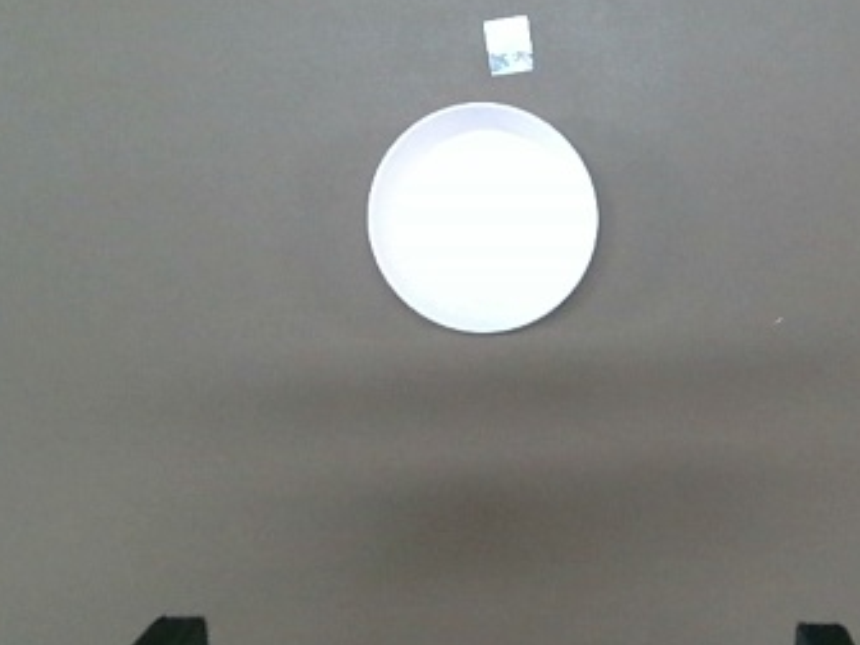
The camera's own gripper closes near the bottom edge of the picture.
What's the planar correction from the current tool axis to the pink bowl near <485, 218> in millimeters?
Shift it 37 mm left and 55 mm up.
The gripper tips — how far from the small white tag near <508, 42> in millimeters?
The small white tag near <508, 42> is 424 mm away.
How far to go forward till I'm level with the pink bowl near <485, 218> in millimeters?
Close to 397 mm.
